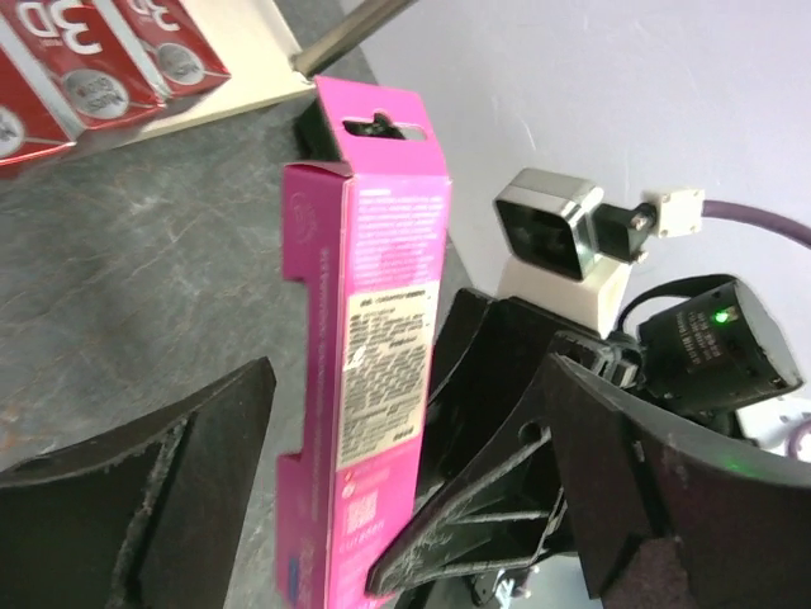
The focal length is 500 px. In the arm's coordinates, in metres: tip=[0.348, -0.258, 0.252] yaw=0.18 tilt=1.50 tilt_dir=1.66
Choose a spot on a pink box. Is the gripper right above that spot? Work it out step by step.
Pink box: pixel (364, 218)
Going straight down, the gripper lands at: (406, 368)
Offset right in the picture ≈ -0.040 m
Offset up in the picture ≈ 0.020 m
Picture right, in the arm's axes = (cos(yaw), sin(yaw)) = (cos(0.18), sin(0.18)) = (0.984, 0.179)
Picture up, in the arm's axes = (-sin(yaw), cos(yaw)) = (-0.179, 0.984)
Move = offset right × picture right + offset up × picture up = -0.040 × (0.984, 0.179) + 0.020 × (-0.179, 0.984) = (-0.043, 0.013) m
Goal = tip + move = (0.348, -0.258) + (-0.043, 0.013) = (0.305, -0.245) m
Distance to move = √((-0.043)² + 0.013²) = 0.045 m
Lined up (within 0.02 m)? 0.045 ≥ 0.02, so no
